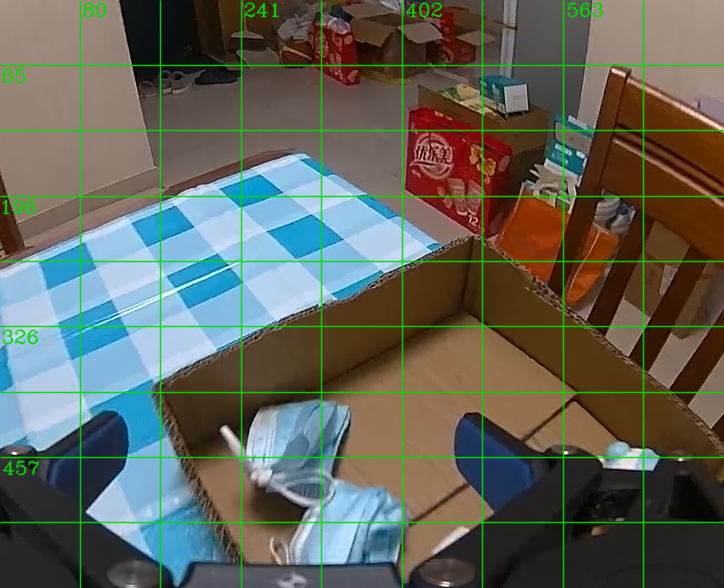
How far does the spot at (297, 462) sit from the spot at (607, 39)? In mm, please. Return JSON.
{"answer_mm": 1649}
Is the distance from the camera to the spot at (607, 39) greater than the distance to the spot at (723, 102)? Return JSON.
{"answer": true}
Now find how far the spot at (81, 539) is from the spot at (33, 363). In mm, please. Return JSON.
{"answer_mm": 396}
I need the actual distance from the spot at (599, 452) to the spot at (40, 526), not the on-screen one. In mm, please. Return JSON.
{"answer_mm": 333}
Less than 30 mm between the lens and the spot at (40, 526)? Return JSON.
{"answer": false}
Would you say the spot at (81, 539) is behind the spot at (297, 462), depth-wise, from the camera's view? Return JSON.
{"answer": false}
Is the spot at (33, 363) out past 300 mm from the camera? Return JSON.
{"answer": true}
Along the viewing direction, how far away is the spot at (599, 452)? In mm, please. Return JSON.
{"answer_mm": 314}
